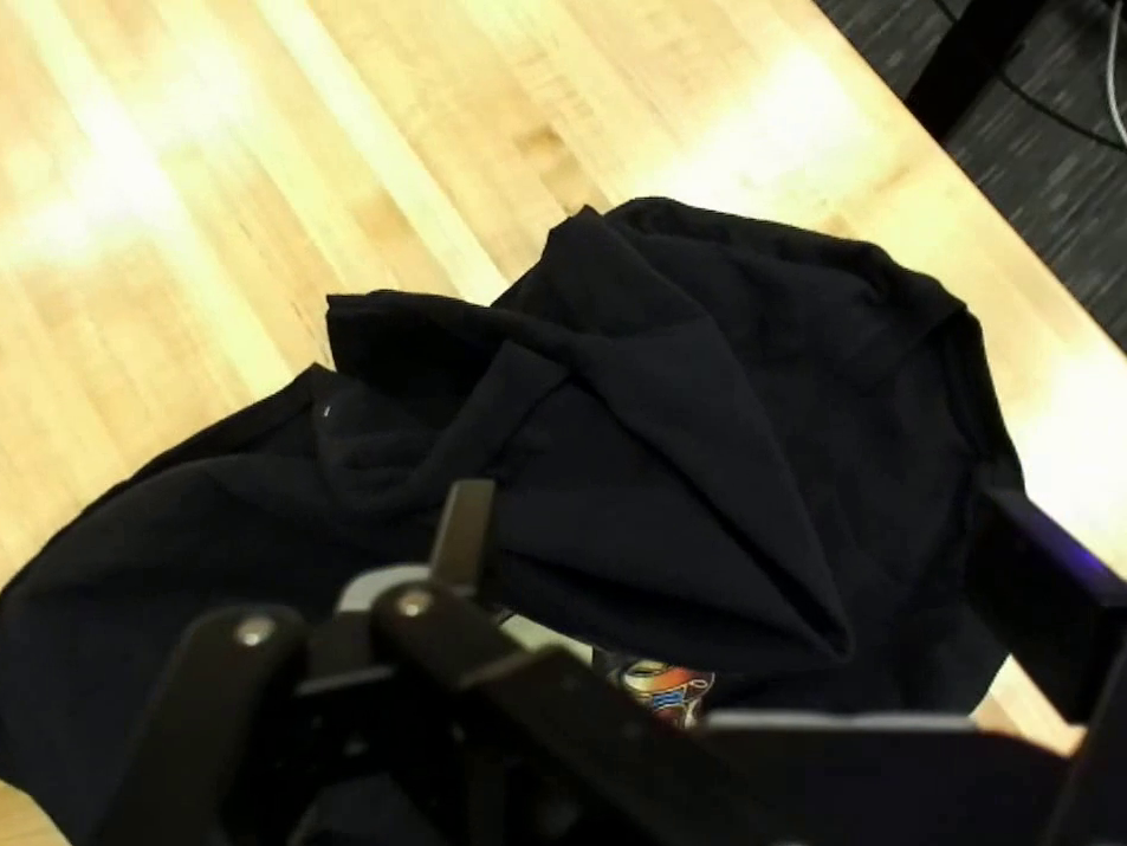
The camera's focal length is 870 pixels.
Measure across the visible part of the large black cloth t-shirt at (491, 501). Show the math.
True span ≈ 50.5 cm
Edges: (19, 574), (1002, 424)
Apparent span = sqrt((1002 - 19)^2 + (574 - 424)^2) = 994 px
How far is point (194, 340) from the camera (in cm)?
51.3
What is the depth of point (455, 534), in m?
0.14
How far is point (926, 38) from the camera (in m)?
1.54
